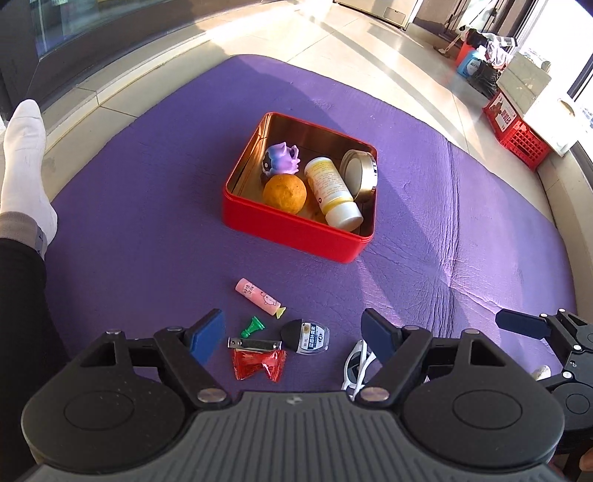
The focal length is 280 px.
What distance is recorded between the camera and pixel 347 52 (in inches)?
32.99

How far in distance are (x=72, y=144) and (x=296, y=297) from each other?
505 mm

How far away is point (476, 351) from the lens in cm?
7.7

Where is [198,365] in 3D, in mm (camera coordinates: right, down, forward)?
(-28, 35, 73)

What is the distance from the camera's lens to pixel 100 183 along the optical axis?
0.338 m

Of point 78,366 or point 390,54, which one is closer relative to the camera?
point 78,366

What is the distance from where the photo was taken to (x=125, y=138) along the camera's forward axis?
15.30 inches

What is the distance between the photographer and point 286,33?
0.835m

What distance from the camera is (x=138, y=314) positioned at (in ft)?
0.892

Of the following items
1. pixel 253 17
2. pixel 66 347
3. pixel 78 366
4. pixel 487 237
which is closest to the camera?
pixel 78 366

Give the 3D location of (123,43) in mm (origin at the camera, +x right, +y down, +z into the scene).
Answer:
(-444, -536, 474)

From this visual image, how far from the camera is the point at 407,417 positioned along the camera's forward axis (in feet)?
0.164

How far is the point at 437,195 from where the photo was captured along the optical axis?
481 millimetres

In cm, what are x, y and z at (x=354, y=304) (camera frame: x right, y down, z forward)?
(7.6, 7.1, 33.7)

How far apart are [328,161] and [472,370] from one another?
1.148ft

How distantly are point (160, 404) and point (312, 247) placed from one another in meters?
0.299

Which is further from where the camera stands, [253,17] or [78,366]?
[253,17]

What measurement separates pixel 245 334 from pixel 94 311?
185 mm

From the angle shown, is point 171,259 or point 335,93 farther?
point 335,93

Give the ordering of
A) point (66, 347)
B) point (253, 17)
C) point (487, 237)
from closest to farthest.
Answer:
point (66, 347) → point (487, 237) → point (253, 17)

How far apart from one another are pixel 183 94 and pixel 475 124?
1012mm

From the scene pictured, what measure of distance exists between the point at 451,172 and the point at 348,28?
1.127 metres

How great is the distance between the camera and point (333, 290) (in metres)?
0.341
